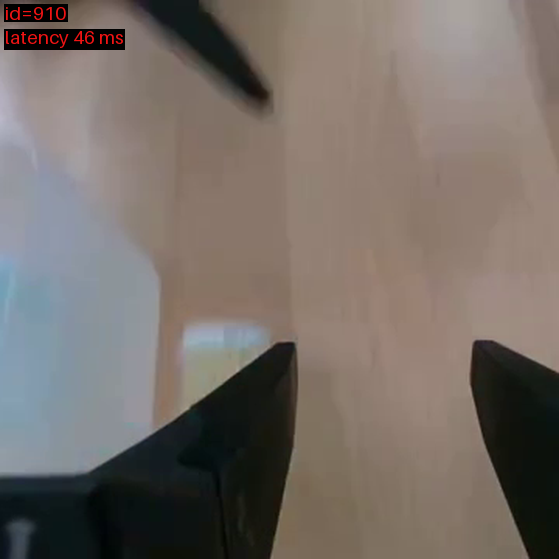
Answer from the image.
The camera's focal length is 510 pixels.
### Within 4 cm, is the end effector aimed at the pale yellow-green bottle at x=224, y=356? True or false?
false

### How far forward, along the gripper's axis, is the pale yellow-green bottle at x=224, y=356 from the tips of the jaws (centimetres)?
around 5.4 cm

